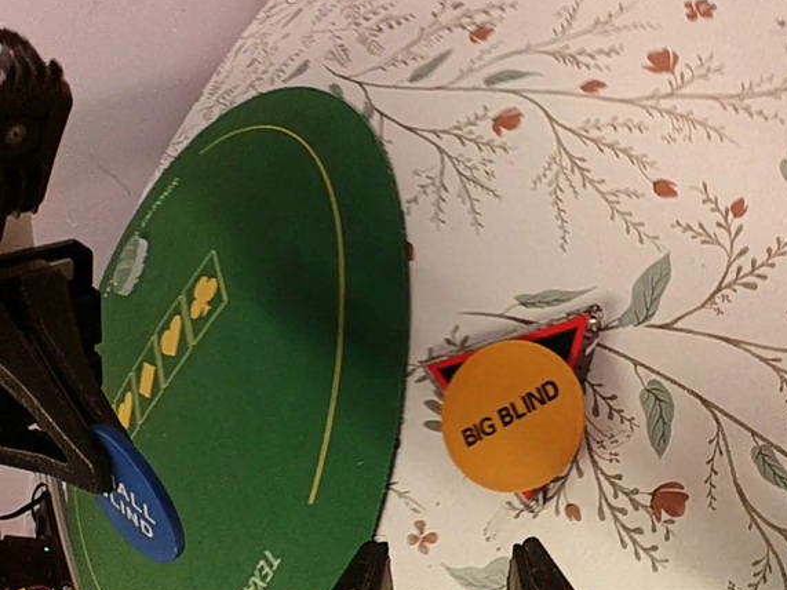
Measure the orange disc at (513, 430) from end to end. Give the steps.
Actual size: about 4.7 cm
Opposite edges: (513, 341), (513, 491)
Apparent size = 491 - 341 = 150 px
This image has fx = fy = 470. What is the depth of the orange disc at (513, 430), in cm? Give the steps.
Distance from the camera = focal length * actual size / apparent size = 470 * 4.7 / 150 = 14.7 cm
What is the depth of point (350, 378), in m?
0.196
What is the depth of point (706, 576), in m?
0.108
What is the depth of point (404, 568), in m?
0.159
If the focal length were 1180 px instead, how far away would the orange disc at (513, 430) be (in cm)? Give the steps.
Distance from the camera = focal length * actual size / apparent size = 1180 * 4.7 / 150 = 37.0 cm
